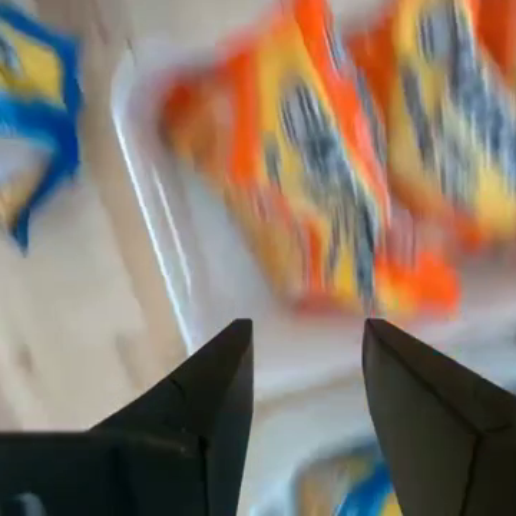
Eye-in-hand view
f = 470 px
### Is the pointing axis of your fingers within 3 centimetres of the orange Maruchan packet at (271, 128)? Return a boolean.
False

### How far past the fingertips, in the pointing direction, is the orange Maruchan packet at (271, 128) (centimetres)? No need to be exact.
7 centimetres.

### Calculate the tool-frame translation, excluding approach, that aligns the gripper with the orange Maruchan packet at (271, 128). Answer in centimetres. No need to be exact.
1 centimetre left, 4 centimetres up.

